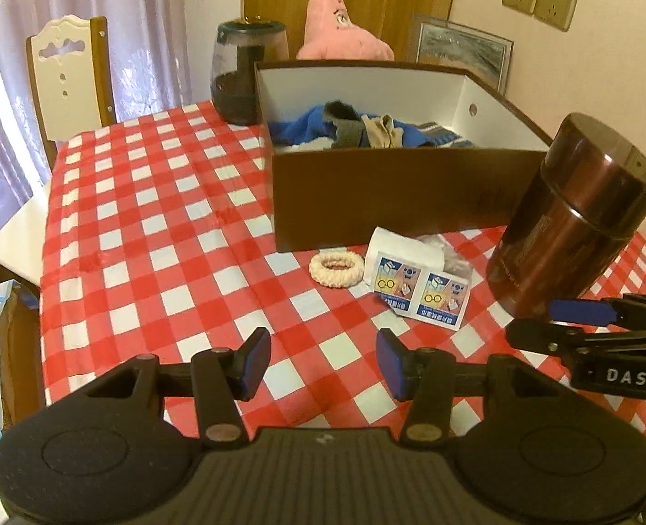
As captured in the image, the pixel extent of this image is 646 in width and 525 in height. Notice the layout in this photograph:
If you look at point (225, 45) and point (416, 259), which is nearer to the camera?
point (416, 259)

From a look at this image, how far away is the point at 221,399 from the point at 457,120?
0.58m

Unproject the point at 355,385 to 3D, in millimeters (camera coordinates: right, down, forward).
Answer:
(26, 99, 263)

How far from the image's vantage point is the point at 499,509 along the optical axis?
0.04m

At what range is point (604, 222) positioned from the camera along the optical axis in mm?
197

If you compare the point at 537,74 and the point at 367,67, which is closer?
the point at 367,67

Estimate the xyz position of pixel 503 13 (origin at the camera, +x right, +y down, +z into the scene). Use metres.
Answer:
(0.389, -0.531, 0.511)

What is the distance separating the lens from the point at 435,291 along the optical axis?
30.6cm

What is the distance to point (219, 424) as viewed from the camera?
0.208 feet

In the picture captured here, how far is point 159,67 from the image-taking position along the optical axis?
1.11m

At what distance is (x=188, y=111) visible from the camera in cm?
52.8

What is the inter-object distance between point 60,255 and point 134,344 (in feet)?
0.53

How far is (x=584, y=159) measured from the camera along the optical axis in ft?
0.62

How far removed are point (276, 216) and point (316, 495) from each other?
27.5cm

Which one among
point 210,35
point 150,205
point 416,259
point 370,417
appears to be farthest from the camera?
point 210,35

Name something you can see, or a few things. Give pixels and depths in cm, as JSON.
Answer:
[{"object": "cream hair scrunchie", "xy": [337, 270], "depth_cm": 33.3}, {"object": "brown box", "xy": [380, 200], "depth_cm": 31.3}, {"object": "fuzzy pink plush", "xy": [338, 30], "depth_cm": 46.9}, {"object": "smooth checked tablecloth", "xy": [150, 237], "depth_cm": 34.0}]

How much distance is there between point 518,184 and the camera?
1.104ft

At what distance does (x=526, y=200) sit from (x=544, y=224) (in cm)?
3.8
